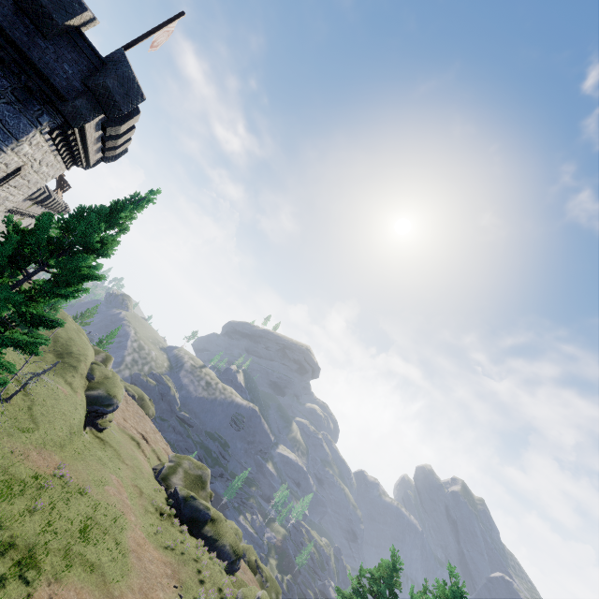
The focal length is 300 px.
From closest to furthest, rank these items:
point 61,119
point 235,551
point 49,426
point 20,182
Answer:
1. point 61,119
2. point 20,182
3. point 49,426
4. point 235,551

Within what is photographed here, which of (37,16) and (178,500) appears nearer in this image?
(37,16)

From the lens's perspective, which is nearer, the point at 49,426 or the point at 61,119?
the point at 61,119

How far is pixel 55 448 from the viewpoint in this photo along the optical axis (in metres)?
25.6

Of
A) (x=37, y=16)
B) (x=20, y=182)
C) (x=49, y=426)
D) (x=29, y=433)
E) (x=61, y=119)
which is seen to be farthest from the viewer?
(x=49, y=426)

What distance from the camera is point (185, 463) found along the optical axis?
43906 millimetres

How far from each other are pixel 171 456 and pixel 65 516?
2639 cm

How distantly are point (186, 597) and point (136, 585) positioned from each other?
179 inches

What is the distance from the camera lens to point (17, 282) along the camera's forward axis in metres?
10.1

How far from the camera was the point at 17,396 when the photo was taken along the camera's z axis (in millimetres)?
25859

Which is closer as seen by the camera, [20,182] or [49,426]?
[20,182]

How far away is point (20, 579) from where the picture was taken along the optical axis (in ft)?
45.8

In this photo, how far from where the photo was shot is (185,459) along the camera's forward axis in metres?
44.8

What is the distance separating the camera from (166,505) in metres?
34.1

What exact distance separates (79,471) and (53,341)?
24312 mm

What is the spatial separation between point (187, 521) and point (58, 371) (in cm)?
2426

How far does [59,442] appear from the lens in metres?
25.9

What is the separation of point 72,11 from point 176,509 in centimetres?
4252

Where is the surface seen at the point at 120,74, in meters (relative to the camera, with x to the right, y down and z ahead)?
(-6.99, -8.78, 11.68)

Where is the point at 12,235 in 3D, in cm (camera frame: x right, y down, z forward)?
(-874, -195, 912)

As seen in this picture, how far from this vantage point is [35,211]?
126ft

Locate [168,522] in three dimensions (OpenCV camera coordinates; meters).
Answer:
(-13.77, 23.54, 31.58)

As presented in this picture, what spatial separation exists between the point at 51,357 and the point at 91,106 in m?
39.8
